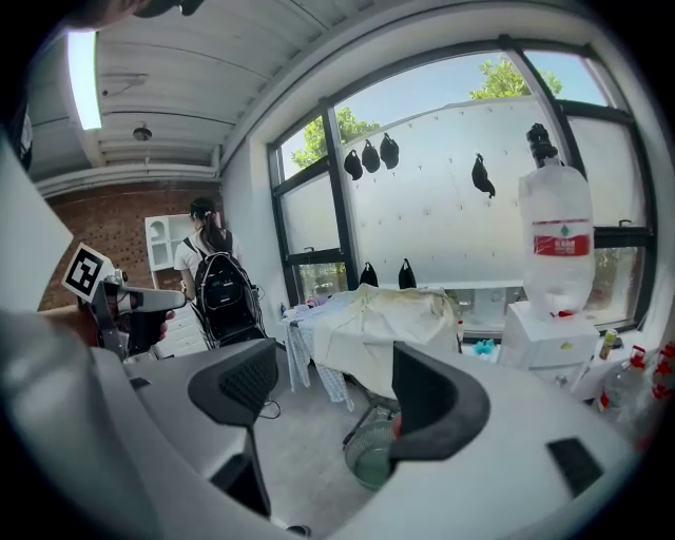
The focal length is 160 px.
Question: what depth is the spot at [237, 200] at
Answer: Looking through the camera, the spot at [237, 200] is about 1.788 m away.

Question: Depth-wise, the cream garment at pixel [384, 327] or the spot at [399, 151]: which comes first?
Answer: Weighing the cream garment at pixel [384, 327] against the spot at [399, 151] for camera distance, the nearer is the cream garment at pixel [384, 327].

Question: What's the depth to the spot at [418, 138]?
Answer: In camera coordinates, the spot at [418, 138] has a depth of 0.845 m.

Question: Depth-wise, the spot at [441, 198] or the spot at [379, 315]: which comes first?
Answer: Of the spot at [441, 198] and the spot at [379, 315], the camera is closer to the spot at [379, 315].

